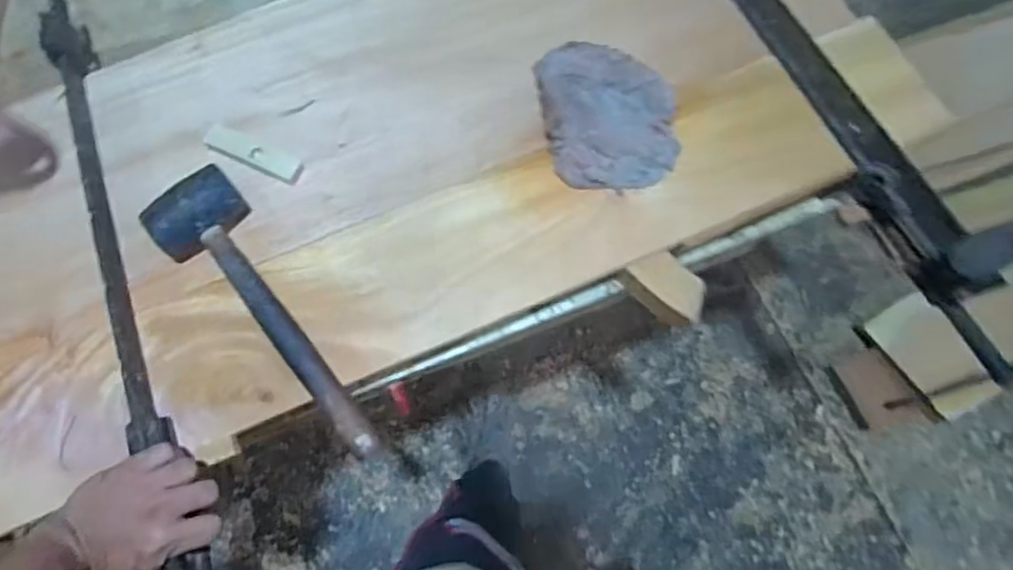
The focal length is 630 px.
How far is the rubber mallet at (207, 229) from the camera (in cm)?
62.5
